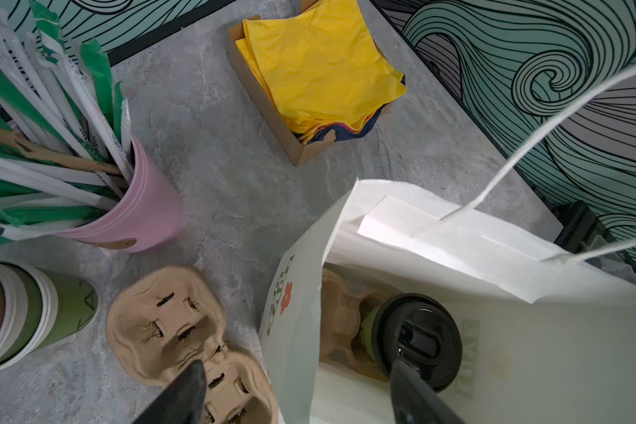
> If the gripper's shell got scuffed by the spare pulp carriers at (178, 327), which side, left or right in the camera's view, would the scuff least likely be on?
Right
> If the gripper moved a little to the right in this view, would it get closer to the pink cup at (147, 219)?
No
> Reading the photo as a north-up map, which of the pink cup at (147, 219) or the spare pulp carriers at (178, 327) would you reach first when walking in from its southern edge?
The spare pulp carriers
> If you spun the picture half a turn, which of the pink cup at (147, 219) or the spare pulp carriers at (178, 327) would sit lower in the frame?
The pink cup
